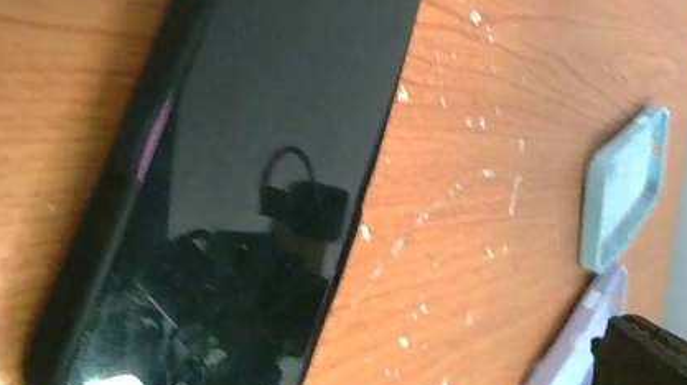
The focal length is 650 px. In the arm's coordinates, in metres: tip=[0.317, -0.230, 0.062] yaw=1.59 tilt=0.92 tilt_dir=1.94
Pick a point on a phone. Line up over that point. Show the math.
Phone: at (180, 324)
Spot straight below the gripper: (121, 286)
Gap right in the image ≈ 0.014 m
Gap up in the image ≈ -0.013 m
Image right, in the arm's axes = (cos(yaw), sin(yaw)) = (cos(1.59), sin(1.59)) = (-0.019, 1.000)
Image up, in the arm's axes = (-sin(yaw), cos(yaw)) = (-1.000, -0.019)
Move = gap right × image right + gap up × image up = 0.014 × (-0.019, 1.000) + (-0.013) × (-1.000, -0.019) = (0.013, 0.014) m
Target = tip + move = (0.317, -0.230) + (0.013, 0.014) = (0.330, -0.216) m
Length of the move = √(0.013² + 0.014²) = 0.019 m
Lined up before moving (within 0.02 m)? 0.019 < 0.02, so yes
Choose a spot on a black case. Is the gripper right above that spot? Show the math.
Black case: at (104, 221)
Spot straight below the gripper: (121, 286)
Gap right in the image ≈ -0.001 m
Gap up in the image ≈ 0.012 m
Image right, in the arm's axes = (cos(yaw), sin(yaw)) = (cos(1.59), sin(1.59)) = (-0.019, 1.000)
Image up, in the arm's axes = (-sin(yaw), cos(yaw)) = (-1.000, -0.019)
Move = gap right × image right + gap up × image up = -0.001 × (-0.019, 1.000) + 0.012 × (-1.000, -0.019) = (-0.012, -0.001) m
Target = tip + move = (0.317, -0.230) + (-0.012, -0.001) = (0.305, -0.231) m
Length of the move = √((-0.012)² + (-0.001)²) = 0.012 m
Lined up (within 0.02 m)? 0.012 < 0.02, so yes
